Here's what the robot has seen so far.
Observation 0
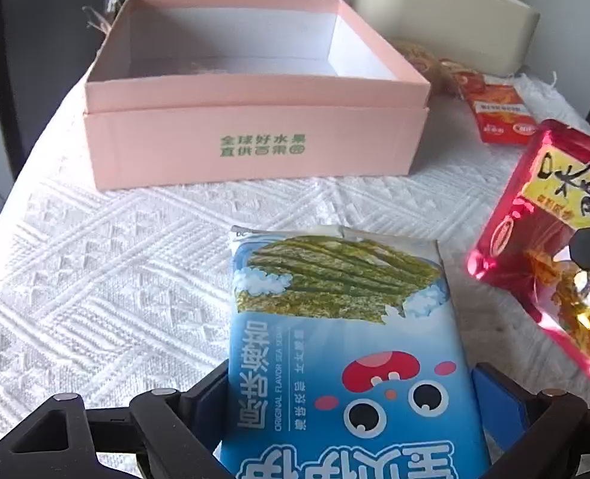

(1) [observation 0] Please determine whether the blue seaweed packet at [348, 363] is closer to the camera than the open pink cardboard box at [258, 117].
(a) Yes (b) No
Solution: a
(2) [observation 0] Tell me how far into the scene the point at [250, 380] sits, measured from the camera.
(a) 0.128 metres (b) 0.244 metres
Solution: a
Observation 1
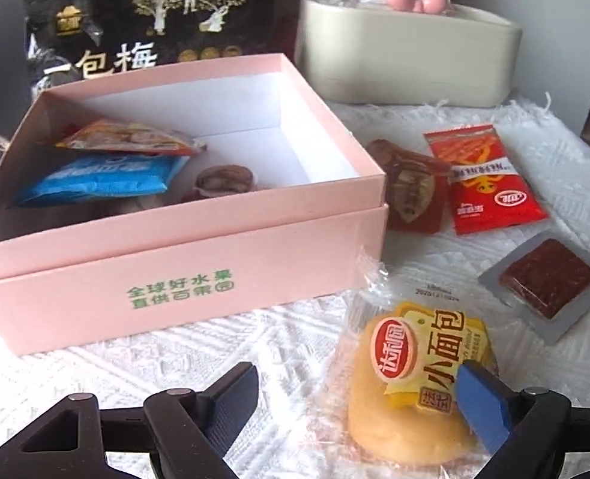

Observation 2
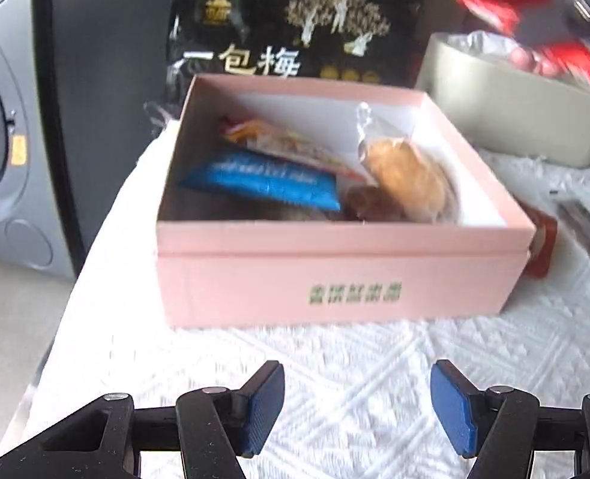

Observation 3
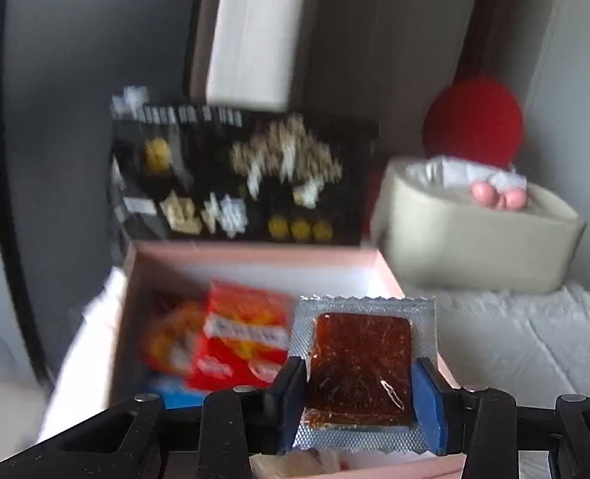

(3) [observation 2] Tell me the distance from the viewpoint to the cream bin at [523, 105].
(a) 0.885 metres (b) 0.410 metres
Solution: b
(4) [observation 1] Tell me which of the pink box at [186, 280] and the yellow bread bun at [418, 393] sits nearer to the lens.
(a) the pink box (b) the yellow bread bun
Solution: b
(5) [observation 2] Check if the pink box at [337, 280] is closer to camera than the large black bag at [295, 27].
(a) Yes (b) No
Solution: a
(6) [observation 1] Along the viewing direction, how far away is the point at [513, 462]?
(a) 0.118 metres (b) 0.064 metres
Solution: b
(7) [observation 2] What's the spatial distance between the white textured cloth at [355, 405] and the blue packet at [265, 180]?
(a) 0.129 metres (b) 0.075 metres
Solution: a
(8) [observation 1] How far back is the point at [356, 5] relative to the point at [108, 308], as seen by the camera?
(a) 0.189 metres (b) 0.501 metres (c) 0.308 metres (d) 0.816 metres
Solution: a
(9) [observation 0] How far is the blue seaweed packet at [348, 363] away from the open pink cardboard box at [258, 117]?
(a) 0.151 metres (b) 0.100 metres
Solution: a
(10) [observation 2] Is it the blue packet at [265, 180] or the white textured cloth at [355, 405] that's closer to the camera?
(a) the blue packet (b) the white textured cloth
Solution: b
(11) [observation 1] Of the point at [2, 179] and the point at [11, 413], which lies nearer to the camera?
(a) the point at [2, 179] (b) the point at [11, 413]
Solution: b
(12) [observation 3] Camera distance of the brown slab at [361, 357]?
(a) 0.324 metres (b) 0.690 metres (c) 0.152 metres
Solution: c
